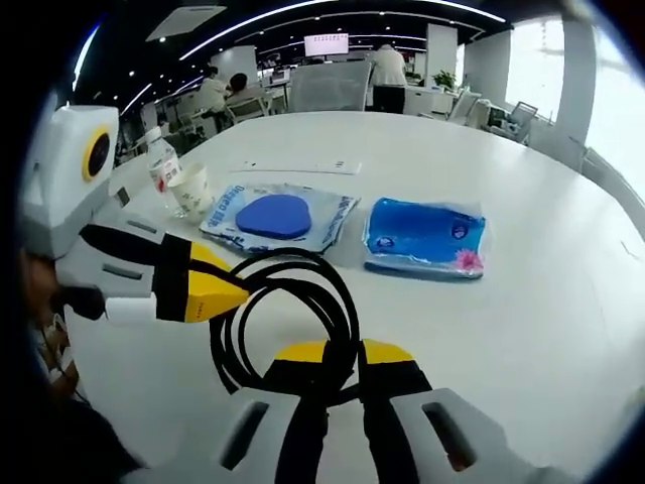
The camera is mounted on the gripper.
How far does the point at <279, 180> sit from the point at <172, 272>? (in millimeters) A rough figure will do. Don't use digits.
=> Three hundred millimetres.
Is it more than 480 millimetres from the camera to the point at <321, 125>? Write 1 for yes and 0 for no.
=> 1
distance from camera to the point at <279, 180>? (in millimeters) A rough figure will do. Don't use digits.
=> Three hundred sixty-eight millimetres.
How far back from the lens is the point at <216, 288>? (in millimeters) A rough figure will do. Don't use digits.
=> One hundred sixteen millimetres.
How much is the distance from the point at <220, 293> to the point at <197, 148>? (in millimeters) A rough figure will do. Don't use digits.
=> Eight hundred eighty-four millimetres.
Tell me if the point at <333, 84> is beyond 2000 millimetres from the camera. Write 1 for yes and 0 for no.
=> 0
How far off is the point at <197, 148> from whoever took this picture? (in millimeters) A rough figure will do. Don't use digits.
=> Six hundred seventy-eight millimetres.
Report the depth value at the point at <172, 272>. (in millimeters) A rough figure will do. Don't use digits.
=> One hundred millimetres.
